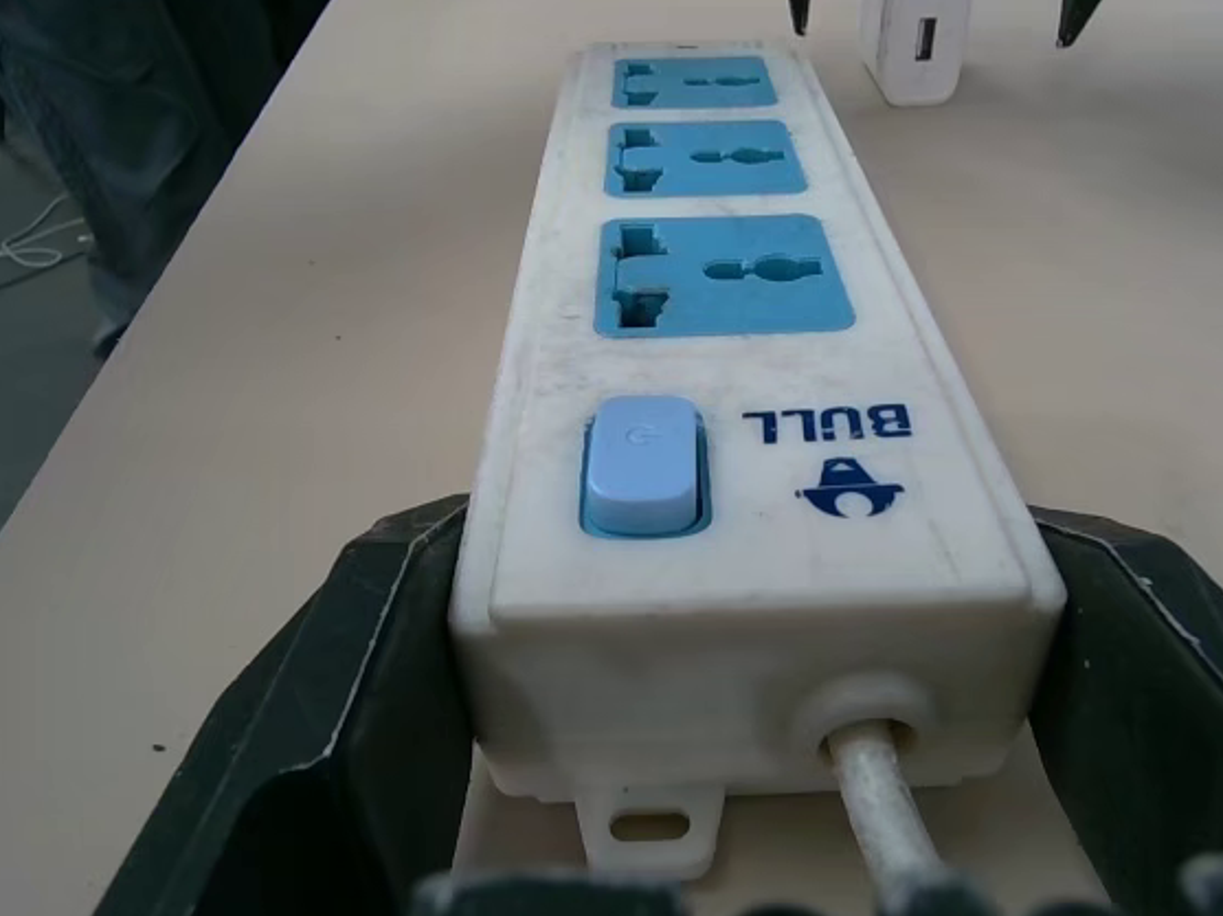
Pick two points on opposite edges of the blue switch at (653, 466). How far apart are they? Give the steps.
Real span ≈ 1.1 cm
Opposite edges: (585, 466), (705, 466)
Span in the image = 705 − 585 = 120 px
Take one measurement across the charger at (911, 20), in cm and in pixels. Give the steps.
Real span ≈ 2.9 cm
Opposite edges: (861, 20), (969, 20)
Span in the image = 969 − 861 = 108 px
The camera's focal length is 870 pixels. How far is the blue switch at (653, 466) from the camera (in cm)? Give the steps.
Distance from the camera = focal length × real span ÷ span in the image = 870 × 1.1 ÷ 120 = 8.0 cm
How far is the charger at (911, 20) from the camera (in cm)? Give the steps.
Distance from the camera = focal length × real span ÷ span in the image = 870 × 2.9 ÷ 108 = 23.4 cm
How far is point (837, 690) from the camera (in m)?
0.076
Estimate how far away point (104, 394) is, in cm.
16.0
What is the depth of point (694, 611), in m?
0.072
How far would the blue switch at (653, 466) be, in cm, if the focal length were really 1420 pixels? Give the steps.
Distance from the camera = focal length × real span ÷ span in the image = 1420 × 1.1 ÷ 120 = 13.0 cm
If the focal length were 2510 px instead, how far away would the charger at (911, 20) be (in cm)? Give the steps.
Distance from the camera = focal length × real span ÷ span in the image = 2510 × 2.9 ÷ 108 = 67.4 cm
